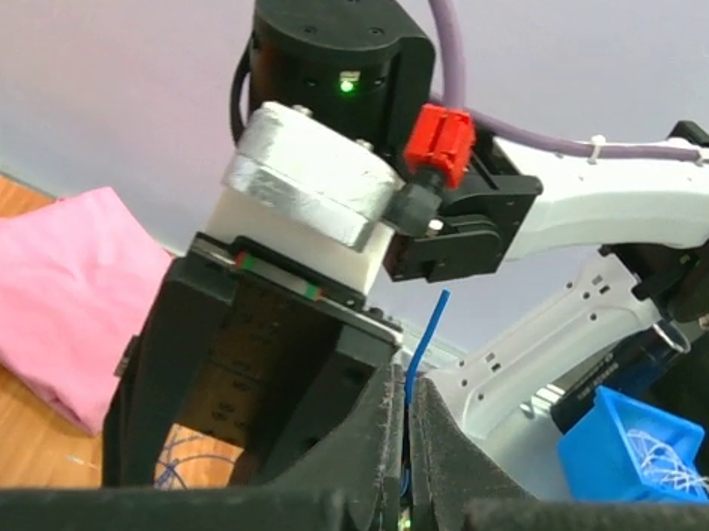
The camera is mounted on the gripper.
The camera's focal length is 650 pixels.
Operator: What's the range from the camera to the point at (673,465)? Answer in a sentence.
Robot: The image puts the point at (673,465) at a depth of 81.8 centimetres.
Operator: Work out how far the point at (607,188) is from the camera's viewpoint. Answer in a sentence.
Robot: The point at (607,188) appears at a camera distance of 35.9 centimetres.
Operator: Length of the straight line joining the point at (673,272) and the point at (673,465)? Answer in a sentence.
Robot: Between the point at (673,272) and the point at (673,465), the distance is 49.7 centimetres.
Operator: Could you estimate how far the point at (194,456) is from the camera? Answer in a sentence.
Robot: The range from the camera to the point at (194,456) is 56.8 centimetres.
Operator: I'd like the distance from the camera to the point at (529,240). Answer in a sentence.
Robot: Along the camera's viewing axis, the point at (529,240) is 34.7 centimetres out.
Operator: Depth to the point at (365,77), please. Answer in a sentence.
Robot: From the look of it, the point at (365,77) is 24.3 centimetres from the camera.
Operator: Say the depth of the point at (673,272). Answer in a sentence.
Robot: The distance between the lens and the point at (673,272) is 44.6 centimetres.
Operator: The point at (71,356) is how far from the camera? Answer in a sentence.
Robot: From the look of it, the point at (71,356) is 55.2 centimetres from the camera.
